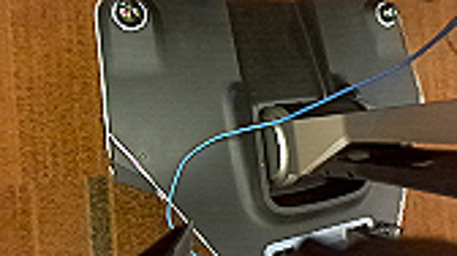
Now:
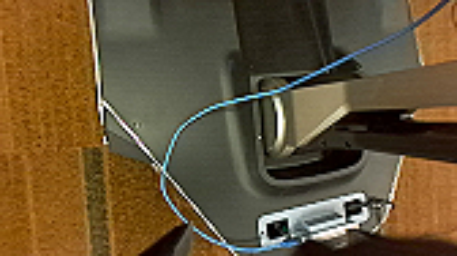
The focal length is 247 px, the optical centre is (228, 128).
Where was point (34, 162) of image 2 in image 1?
[39, 192]
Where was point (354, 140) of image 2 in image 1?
[357, 170]
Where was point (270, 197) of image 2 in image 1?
[276, 225]
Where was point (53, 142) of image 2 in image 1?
[59, 172]
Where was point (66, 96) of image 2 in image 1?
[73, 127]
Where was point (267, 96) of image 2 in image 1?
[270, 126]
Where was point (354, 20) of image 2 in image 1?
[350, 47]
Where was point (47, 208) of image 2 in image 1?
[52, 238]
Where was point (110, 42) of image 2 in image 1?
[117, 77]
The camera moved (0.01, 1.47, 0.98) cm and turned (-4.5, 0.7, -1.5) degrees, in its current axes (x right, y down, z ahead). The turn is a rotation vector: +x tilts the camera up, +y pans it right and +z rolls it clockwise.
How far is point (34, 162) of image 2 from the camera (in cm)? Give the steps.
In image 1: (39, 192)
Lens distortion: small
Without the rotation = (39, 192) rotated by (4.5, -0.7, 1.5) degrees = (36, 167)
Shift in y = 167 - 162 = 5 px, too small to triangulate
Depth ≈ 60.6 cm
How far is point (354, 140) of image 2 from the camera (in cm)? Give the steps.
In image 1: (357, 170)
Lens distortion: small
Without the rotation = (357, 170) rotated by (4.5, -0.7, 1.5) degrees = (351, 153)
Shift in y = 153 - 140 = 13 px
Pixels from centre = 153 - 128 = 25 px
Depth = (focal length · move down - pixels from centre · move ahead) / shift = (247 · 1.47 - 25 · 0.98) / 13 = (363.09 - 24.5) / 13 = 338.59 / 13 = 26.0 cm
